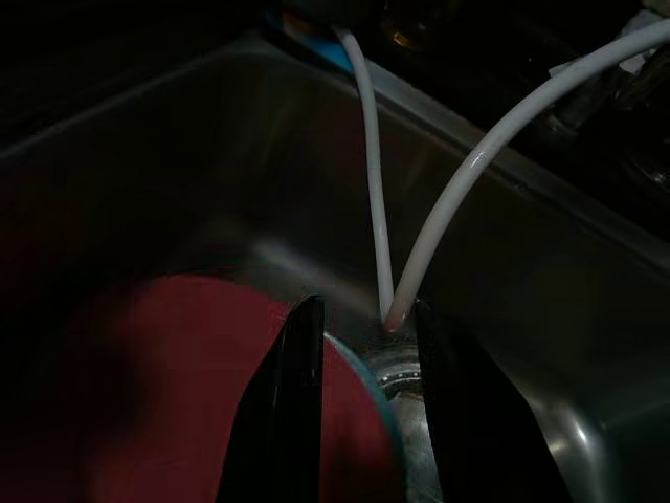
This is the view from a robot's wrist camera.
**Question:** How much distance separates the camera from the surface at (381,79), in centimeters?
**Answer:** 32.5 cm

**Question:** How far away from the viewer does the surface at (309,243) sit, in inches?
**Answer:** 15.5 in

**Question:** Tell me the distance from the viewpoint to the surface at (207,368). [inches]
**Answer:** 9.9 in

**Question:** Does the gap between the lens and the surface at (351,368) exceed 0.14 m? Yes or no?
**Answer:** yes

